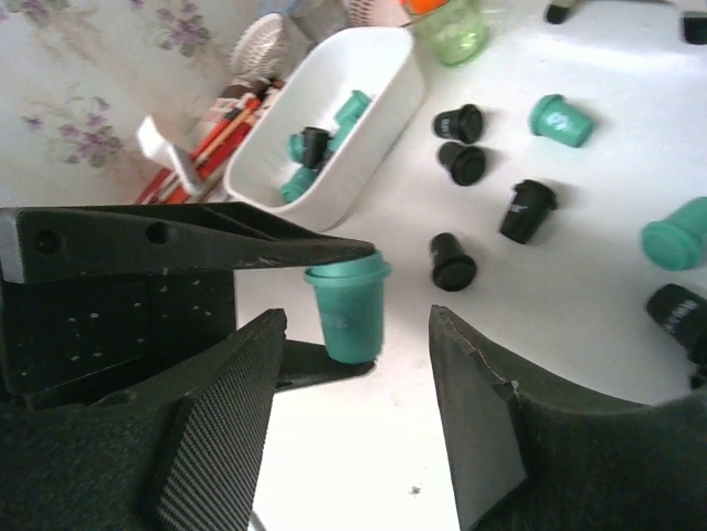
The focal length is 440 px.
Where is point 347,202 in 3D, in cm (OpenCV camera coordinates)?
(-1.0, -6.7, 45.0)

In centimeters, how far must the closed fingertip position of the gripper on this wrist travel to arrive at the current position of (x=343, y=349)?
3.3

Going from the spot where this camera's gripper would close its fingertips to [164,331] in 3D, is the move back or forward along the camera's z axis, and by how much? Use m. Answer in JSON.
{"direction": "forward", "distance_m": 0.037}

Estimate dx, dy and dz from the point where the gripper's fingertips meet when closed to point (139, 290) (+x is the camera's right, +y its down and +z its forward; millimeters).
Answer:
(-83, -9, 27)

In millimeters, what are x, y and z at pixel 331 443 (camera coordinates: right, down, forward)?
(-20, 142, 351)

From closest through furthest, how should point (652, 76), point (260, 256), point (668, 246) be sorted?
point (260, 256) < point (668, 246) < point (652, 76)

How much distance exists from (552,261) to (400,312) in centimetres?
12.7

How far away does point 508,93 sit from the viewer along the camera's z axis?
42.2cm

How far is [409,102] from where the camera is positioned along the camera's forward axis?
0.457m

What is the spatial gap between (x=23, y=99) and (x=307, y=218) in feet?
1.606

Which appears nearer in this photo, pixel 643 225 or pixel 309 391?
pixel 643 225

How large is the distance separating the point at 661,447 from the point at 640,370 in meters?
0.272

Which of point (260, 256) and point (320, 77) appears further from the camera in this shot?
point (320, 77)

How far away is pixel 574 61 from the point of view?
0.397 metres

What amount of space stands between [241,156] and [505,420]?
0.494 meters

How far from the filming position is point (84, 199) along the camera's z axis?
0.698 meters

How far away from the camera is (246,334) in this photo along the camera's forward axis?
11.5 cm

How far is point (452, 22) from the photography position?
0.428m

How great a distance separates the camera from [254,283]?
48.9cm

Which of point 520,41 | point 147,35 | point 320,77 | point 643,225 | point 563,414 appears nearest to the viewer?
point 563,414

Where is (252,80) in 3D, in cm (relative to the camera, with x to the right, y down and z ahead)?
(-15.8, -28.4, 65.2)

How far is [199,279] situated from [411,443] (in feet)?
0.667

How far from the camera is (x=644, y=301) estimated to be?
280 mm

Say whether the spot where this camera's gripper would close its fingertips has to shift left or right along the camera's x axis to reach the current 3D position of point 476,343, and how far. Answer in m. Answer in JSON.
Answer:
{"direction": "right", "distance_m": 0.035}

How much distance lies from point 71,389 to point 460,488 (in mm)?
137

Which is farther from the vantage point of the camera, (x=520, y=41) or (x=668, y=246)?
(x=520, y=41)

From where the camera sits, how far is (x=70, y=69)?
622mm
